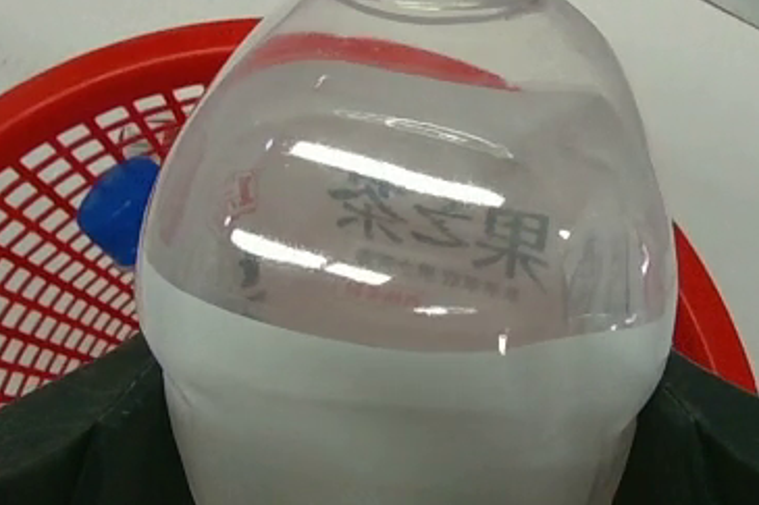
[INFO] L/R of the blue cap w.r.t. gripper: left
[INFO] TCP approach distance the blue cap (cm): 6.9
